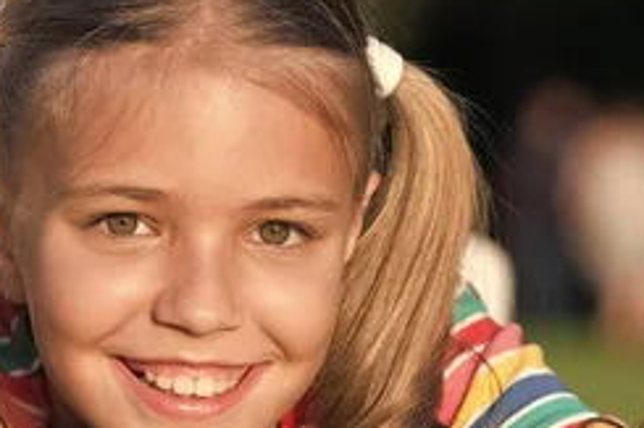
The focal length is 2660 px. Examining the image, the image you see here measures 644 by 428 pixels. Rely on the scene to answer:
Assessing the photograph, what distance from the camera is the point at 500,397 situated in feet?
16.2

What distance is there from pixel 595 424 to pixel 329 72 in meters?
0.80

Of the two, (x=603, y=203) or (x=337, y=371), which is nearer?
(x=337, y=371)

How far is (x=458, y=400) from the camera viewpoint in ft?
16.3

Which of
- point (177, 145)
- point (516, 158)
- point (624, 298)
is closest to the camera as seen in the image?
point (177, 145)

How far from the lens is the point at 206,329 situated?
14.1 feet

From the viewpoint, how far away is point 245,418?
14.7 feet

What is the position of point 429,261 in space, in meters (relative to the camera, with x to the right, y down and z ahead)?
(0.20, 0.09, 4.88)

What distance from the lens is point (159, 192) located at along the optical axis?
4300mm

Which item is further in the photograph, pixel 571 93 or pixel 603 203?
pixel 571 93

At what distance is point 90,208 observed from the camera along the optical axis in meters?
4.36

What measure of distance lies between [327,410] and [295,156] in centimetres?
66

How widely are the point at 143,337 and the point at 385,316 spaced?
0.63m

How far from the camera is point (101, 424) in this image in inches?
175

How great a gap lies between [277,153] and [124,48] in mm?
322

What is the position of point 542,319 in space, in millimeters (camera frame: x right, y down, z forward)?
(2171, 1037, 26384)

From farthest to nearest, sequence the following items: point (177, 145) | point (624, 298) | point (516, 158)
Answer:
point (516, 158), point (624, 298), point (177, 145)

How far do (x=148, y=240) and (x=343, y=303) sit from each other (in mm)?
633

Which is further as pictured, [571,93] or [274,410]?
[571,93]

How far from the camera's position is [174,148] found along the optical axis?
433 cm

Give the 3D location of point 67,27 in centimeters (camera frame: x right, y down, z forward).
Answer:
(-44, -32, 456)

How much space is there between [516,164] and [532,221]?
1866 mm

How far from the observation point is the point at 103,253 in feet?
14.3
